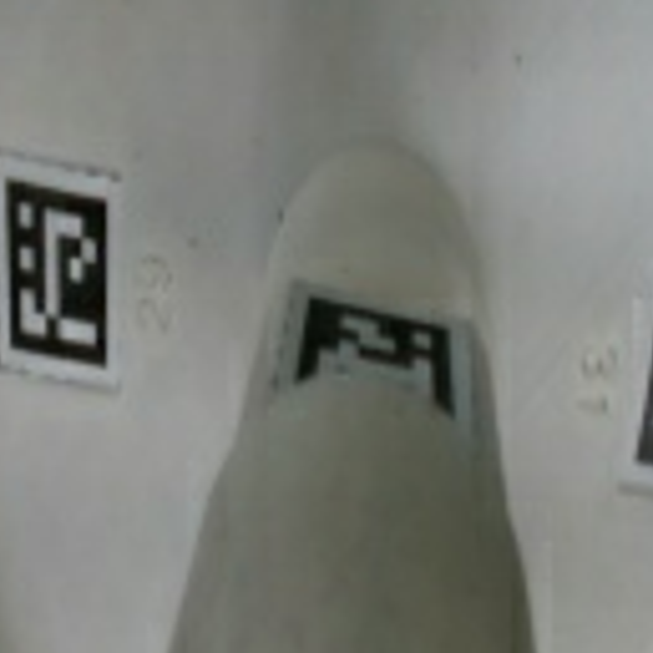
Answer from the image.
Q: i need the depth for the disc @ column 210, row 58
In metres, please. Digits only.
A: 0.151
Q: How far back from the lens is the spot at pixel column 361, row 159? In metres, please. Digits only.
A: 0.152
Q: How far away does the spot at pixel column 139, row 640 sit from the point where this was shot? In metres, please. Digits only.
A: 0.175
